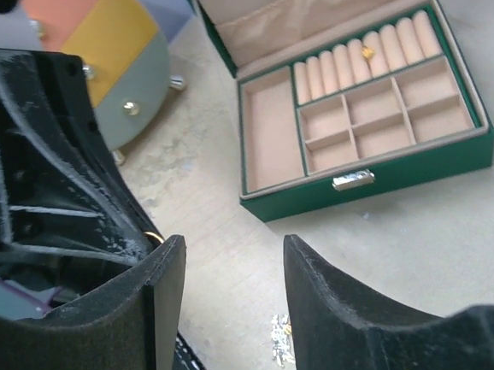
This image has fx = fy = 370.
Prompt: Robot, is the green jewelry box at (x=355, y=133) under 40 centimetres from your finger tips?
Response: yes

